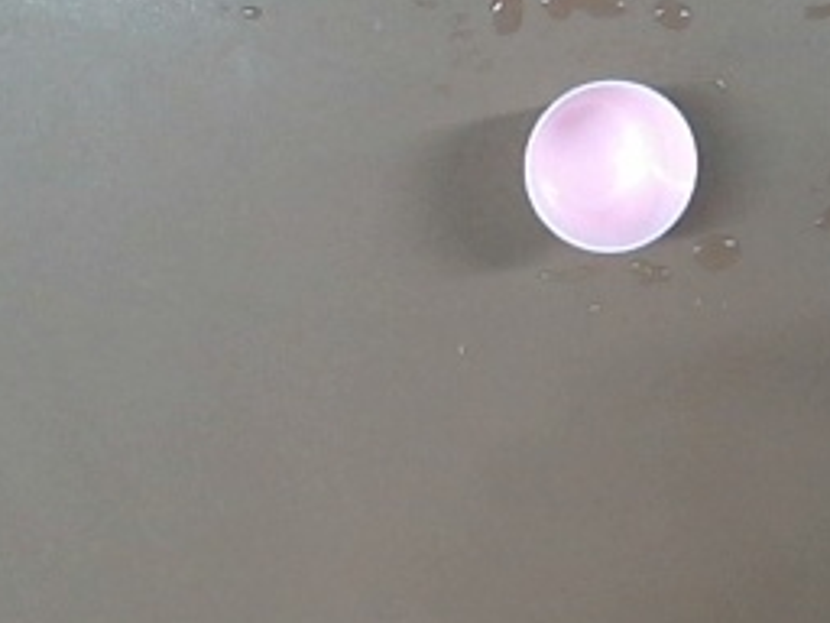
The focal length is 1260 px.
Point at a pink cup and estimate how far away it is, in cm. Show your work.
Position in the image: (607, 150)
Opposite edges: (526, 167), (695, 167)
Size in the image = 695 - 526 = 169 px
Real size: about 8.1 cm
Distance = focal length * real size / size in the image = 1260 * 8.1 / 169 = 60.4 cm
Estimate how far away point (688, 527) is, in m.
0.694
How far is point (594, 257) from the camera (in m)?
0.658
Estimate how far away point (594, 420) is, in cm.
67.8
